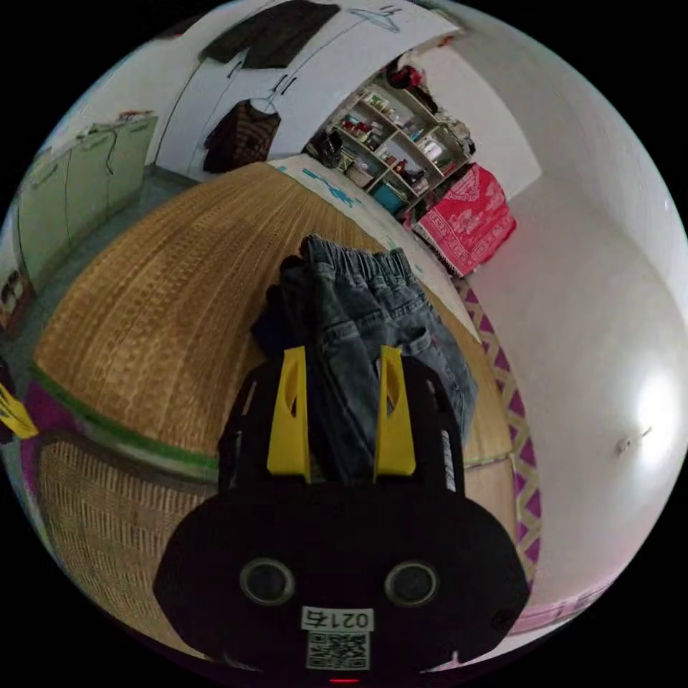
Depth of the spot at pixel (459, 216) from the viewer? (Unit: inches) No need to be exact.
The depth is 52 inches.
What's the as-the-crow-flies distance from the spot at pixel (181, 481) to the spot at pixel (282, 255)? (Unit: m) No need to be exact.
Roughly 0.32 metres.
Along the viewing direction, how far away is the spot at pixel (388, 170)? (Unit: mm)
Maybe 1238 millimetres.
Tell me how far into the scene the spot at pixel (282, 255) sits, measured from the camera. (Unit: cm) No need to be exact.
Approximately 30 centimetres.
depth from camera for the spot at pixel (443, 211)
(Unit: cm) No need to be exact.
The depth is 132 centimetres.
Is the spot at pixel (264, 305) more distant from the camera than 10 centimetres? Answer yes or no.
yes
